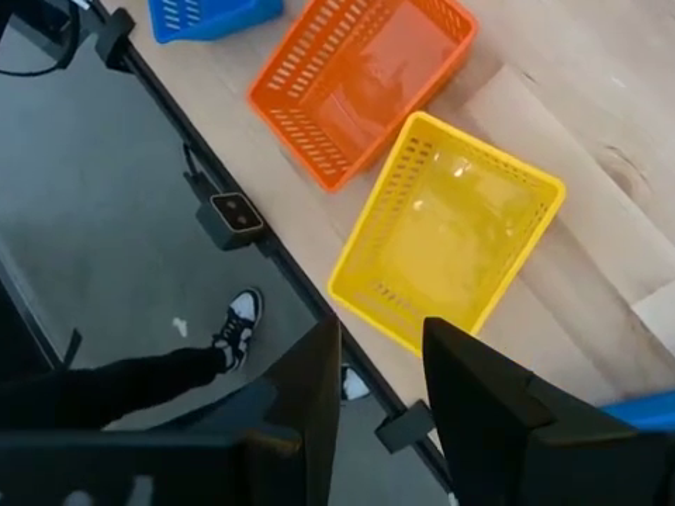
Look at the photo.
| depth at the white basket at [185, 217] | White basket not found. |
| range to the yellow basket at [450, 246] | 14.5 inches. |
